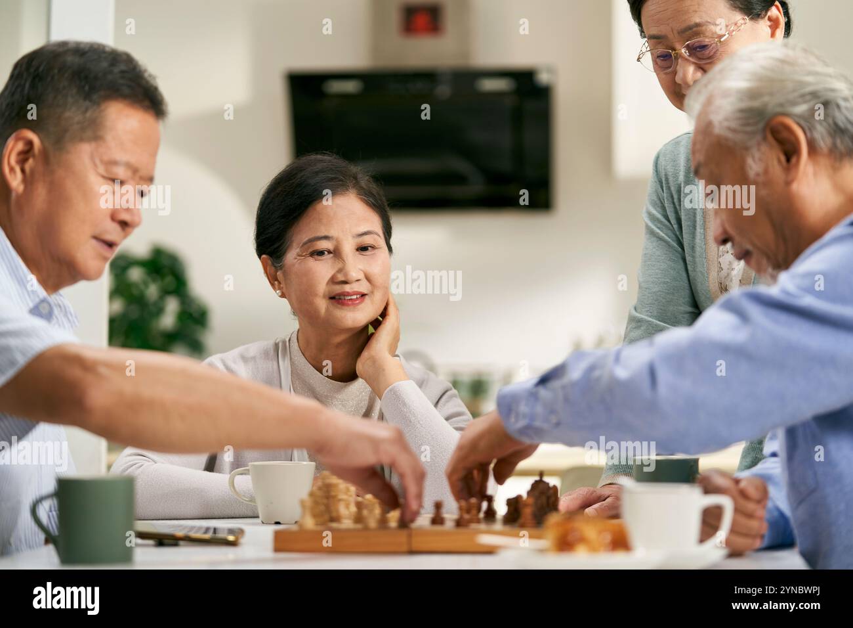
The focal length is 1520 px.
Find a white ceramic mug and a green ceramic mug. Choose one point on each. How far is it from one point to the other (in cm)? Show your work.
White ceramic mug: at (670, 515), depth ≈ 139.9 cm
Green ceramic mug: at (92, 519), depth ≈ 144.3 cm
Difference in the image plane ≈ 54.3 cm
Depth difference = 144.3 − 139.9 = 4.4 cm
Total distance = √(difference in the image plane² + depth difference²) = √(54.3² + 4.4²) = 54.5 cm
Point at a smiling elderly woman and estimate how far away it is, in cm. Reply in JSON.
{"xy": [324, 347], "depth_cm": 222.5}
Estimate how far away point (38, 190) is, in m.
1.679
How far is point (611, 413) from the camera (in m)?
1.441
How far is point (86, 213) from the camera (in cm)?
168.3
